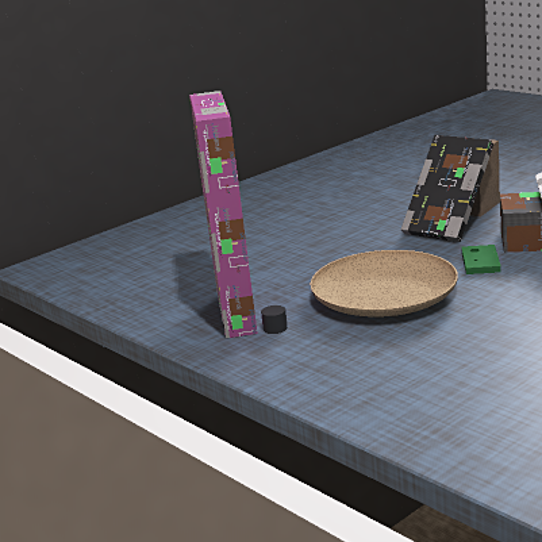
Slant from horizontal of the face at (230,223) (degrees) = 90 deg
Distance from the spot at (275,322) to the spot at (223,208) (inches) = 5.5 in
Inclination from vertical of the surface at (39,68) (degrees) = 0 deg
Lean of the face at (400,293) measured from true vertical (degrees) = 90 deg
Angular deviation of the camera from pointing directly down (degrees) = 67 deg
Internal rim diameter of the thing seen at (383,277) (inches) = 6.5 in
